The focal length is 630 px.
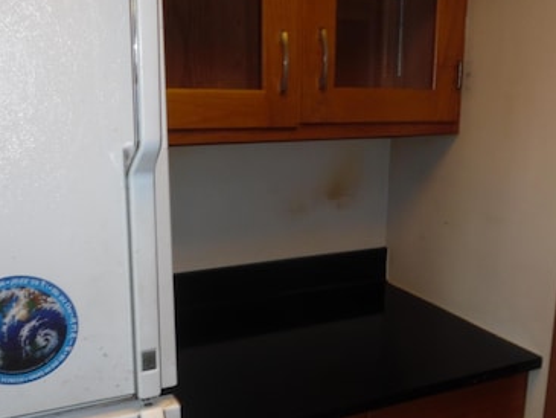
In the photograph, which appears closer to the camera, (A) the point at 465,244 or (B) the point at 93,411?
(B) the point at 93,411

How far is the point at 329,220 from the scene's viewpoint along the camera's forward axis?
1.72 m

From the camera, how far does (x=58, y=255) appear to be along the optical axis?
31.0 inches

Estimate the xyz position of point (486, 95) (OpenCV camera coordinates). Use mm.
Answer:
(455, -246, 1368)

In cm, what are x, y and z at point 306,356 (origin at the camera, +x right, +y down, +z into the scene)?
(6, 32, 135)

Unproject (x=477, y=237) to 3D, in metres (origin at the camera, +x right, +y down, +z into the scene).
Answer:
(0.46, 0.07, 1.43)

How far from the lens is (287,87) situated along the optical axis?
1.23 meters

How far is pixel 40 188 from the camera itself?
766 mm

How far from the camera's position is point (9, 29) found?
2.41ft

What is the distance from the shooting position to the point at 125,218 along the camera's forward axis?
82 cm

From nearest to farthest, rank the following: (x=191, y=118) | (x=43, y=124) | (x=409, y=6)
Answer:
(x=43, y=124) < (x=191, y=118) < (x=409, y=6)

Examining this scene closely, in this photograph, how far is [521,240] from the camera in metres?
1.30

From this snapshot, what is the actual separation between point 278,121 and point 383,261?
0.71 metres

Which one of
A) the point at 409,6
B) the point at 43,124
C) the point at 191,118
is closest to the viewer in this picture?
the point at 43,124

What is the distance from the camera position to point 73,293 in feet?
2.63

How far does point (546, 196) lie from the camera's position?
123 cm

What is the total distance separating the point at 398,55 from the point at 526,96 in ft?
0.96

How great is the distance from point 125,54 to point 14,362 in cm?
40

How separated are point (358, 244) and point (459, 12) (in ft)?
2.21

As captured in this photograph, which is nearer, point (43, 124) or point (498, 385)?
point (43, 124)

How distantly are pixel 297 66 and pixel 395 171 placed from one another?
1.94 feet

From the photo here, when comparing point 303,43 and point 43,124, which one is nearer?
point 43,124

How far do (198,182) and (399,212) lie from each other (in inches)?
22.0
